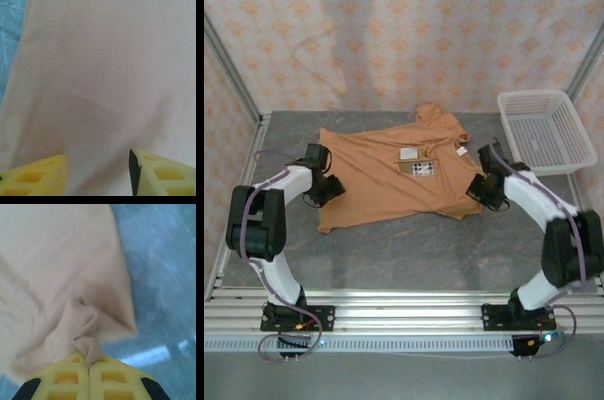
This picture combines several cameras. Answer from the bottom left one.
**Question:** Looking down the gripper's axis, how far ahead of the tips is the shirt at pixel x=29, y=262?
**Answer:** 100 mm in the pointing direction.

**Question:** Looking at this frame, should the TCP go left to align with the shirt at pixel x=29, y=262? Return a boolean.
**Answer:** true

